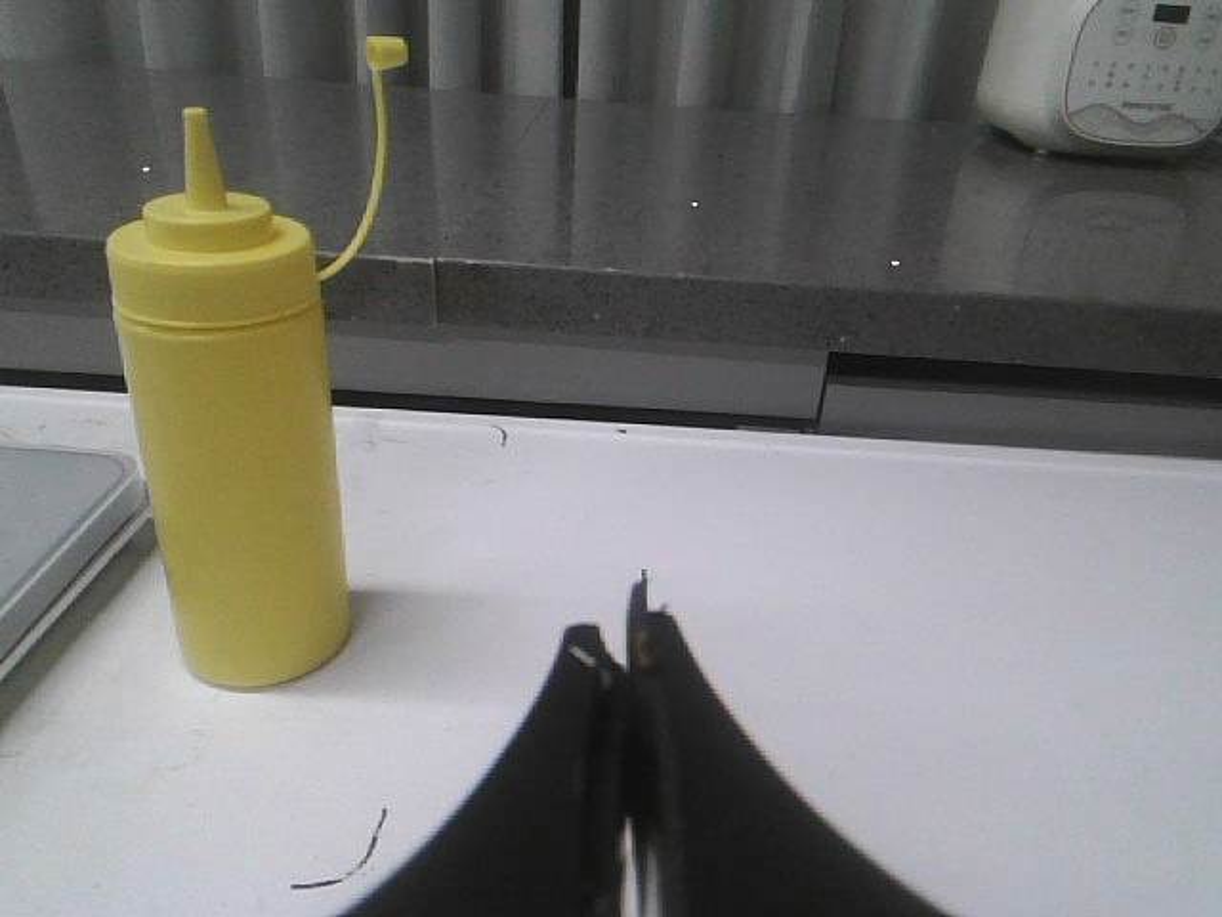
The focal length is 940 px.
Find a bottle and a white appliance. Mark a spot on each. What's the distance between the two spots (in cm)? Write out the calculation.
Bottle: at (214, 276), depth ≈ 27.9 cm
White appliance: at (1114, 77), depth ≈ 82.4 cm
Difference across the image ≈ 61.6 cm
Depth difference = 82.4 - 27.9 = 54.5 cm
Distance = √(difference across the image² + depth difference²) = √(61.6² + 54.5²) = 82.2 cm
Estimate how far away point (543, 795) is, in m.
0.076
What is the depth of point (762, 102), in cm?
110.2
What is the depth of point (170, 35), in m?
1.068
